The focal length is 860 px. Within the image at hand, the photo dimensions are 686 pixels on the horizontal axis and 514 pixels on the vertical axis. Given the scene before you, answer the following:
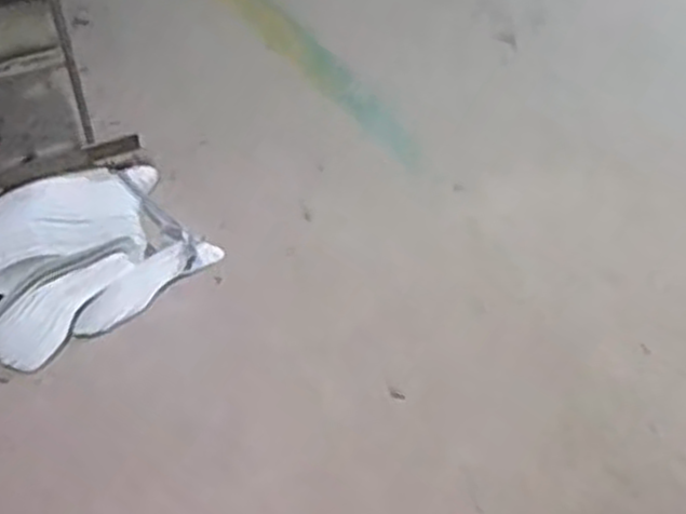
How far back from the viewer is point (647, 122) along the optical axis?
2082 millimetres

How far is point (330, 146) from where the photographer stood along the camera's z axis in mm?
1957

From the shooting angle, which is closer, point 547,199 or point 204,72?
point 547,199

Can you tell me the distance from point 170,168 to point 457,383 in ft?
2.774

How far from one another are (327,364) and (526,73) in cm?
122.2

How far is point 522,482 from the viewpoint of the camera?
1.232 meters

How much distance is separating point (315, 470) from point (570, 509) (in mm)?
355

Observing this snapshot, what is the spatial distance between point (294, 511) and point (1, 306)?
647 millimetres

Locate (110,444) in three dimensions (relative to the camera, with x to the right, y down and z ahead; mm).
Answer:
(-342, 276, 1254)

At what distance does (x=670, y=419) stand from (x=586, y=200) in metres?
0.583

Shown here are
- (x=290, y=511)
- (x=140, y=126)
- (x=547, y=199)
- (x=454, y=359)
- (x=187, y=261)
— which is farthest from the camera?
(x=140, y=126)

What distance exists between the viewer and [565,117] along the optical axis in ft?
6.914

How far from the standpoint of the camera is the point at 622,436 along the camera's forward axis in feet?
4.310

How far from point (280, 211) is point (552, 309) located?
57.6 cm

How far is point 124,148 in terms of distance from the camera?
5.842ft

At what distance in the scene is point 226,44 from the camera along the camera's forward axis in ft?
7.722

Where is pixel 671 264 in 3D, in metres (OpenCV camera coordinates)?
(0.599, 0.013, 1.608)

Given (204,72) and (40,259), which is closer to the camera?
(40,259)

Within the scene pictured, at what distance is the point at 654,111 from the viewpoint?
6.952 feet

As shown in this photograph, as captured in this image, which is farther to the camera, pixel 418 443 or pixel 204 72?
pixel 204 72

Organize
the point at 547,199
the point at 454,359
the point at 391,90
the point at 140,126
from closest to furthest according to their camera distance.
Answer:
1. the point at 454,359
2. the point at 547,199
3. the point at 140,126
4. the point at 391,90

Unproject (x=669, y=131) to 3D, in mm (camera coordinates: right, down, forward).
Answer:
(753, -291, 2033)

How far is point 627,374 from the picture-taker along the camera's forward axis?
1.416 m
